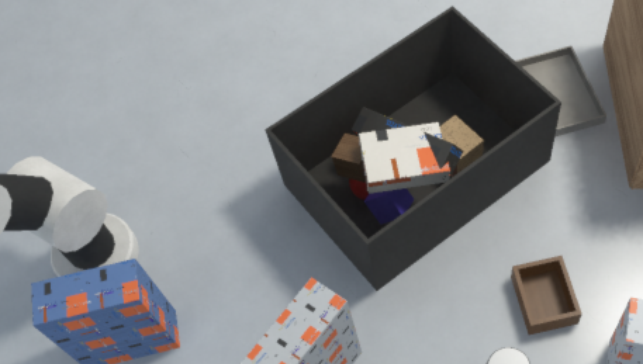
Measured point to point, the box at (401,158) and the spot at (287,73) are 0.40 meters apart.
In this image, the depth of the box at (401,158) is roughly 1.28 meters.
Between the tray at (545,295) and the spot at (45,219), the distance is 0.75 meters.
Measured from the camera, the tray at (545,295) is 1.29 meters away.
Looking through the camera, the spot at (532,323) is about 1.23 meters away.
